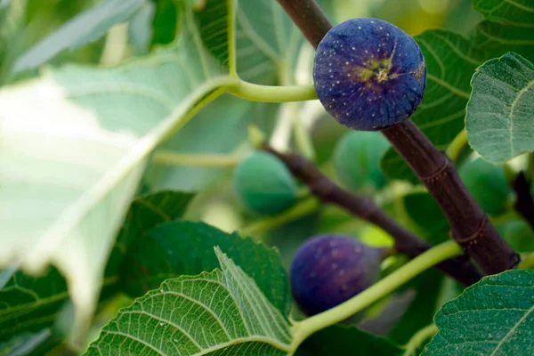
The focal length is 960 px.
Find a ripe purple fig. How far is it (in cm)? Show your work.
Position in the image: (368, 74)
Edge pixels: (323, 37), (415, 109)
Size in pixels = √((415 - 323)² + (109 - 37)²) = 117 px
Physical size ≈ 4.1 cm
Distance = focal length × physical size / size in pixels = 960 × 4.1 / 117 = 33.6 cm
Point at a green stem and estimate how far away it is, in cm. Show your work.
Position in the image: (375, 292)
Edge pixels: (293, 338), (457, 244)
Size in pixels = √((457 - 293)² + (338 - 244)²) = 189 px
Physical size ≈ 7.7 cm
Distance = focal length × physical size / size in pixels = 960 × 7.7 / 189 = 39.1 cm
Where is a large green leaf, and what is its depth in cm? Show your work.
Position in the image: (200, 257)
Edge pixels: (129, 252), (284, 270)
Size in pixels = √((284 - 129)² + (270 - 252)²) = 156 px
Physical size ≈ 7.0 cm
Distance = focal length × physical size / size in pixels = 960 × 7.0 / 156 = 43.1 cm
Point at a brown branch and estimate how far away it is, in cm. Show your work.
Position in the image: (372, 214)
Edge pixels: (263, 147), (477, 280)
Size in pixels = √((477 - 263)² + (280 - 147)²) = 252 px
Physical size ≈ 13.9 cm
Distance = focal length × physical size / size in pixels = 960 × 13.9 / 252 = 53.0 cm
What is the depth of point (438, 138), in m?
0.42
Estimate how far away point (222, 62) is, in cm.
38.8
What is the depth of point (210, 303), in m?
0.36
